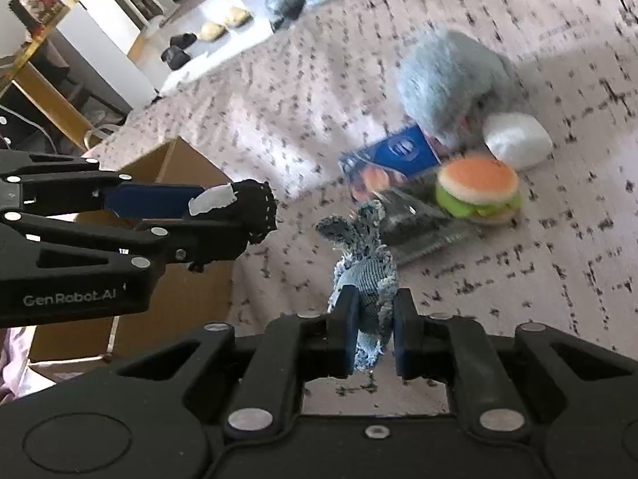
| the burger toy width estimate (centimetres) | 5.6 |
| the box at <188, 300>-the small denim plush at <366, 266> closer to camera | small denim plush |
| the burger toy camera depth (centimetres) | 26.5 |
